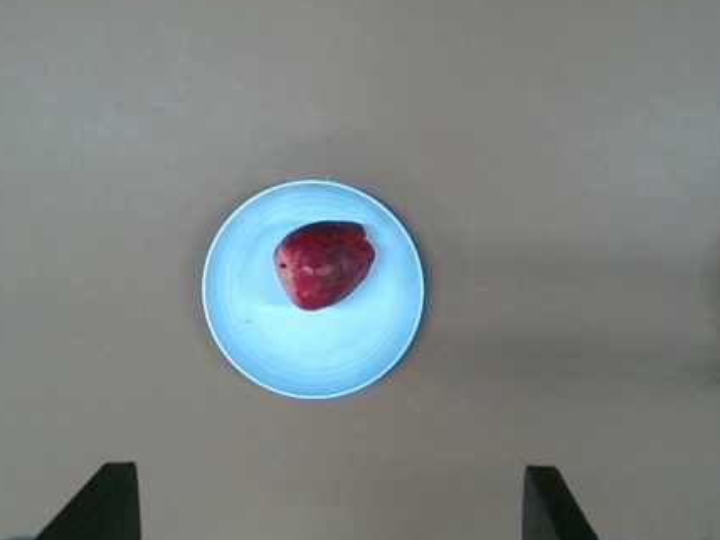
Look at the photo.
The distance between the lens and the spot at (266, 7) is 576mm.
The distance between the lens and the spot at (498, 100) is 587mm.
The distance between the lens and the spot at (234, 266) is 595mm.
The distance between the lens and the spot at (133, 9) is 576mm.
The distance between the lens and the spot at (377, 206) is 581mm.
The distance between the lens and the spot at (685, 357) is 619mm.
